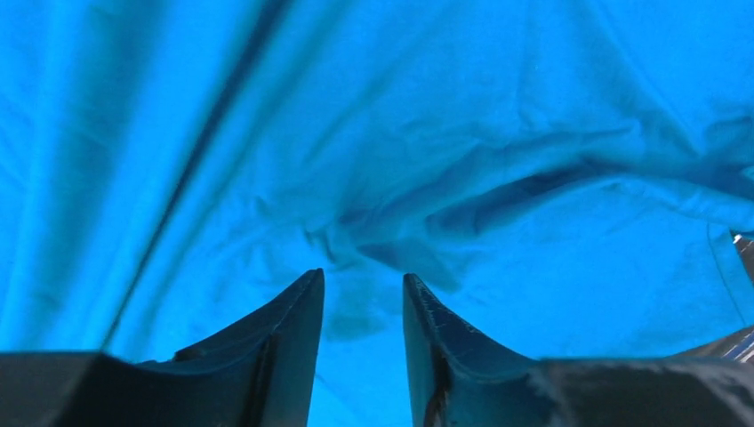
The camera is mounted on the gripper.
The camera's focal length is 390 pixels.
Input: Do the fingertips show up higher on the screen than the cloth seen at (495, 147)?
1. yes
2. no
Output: 2
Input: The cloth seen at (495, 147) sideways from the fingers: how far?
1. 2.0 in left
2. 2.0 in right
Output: 2
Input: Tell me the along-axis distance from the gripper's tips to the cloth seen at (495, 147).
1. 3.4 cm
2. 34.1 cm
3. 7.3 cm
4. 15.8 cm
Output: 1
